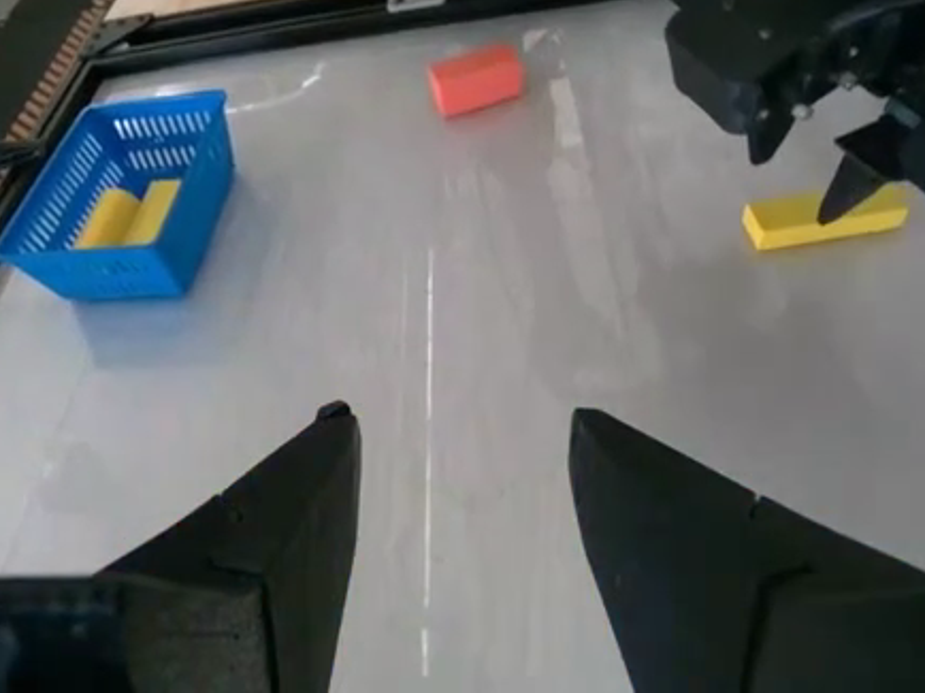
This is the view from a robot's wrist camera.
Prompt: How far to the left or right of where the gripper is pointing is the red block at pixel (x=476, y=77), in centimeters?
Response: 3.9 centimeters to the right

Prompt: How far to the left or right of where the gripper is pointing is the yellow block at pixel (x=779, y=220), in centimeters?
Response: 19.0 centimeters to the right

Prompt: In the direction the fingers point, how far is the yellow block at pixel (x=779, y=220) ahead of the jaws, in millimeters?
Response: 268 millimeters

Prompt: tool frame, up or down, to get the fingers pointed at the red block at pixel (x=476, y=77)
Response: up

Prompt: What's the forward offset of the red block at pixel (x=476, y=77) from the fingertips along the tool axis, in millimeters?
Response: 417 millimeters

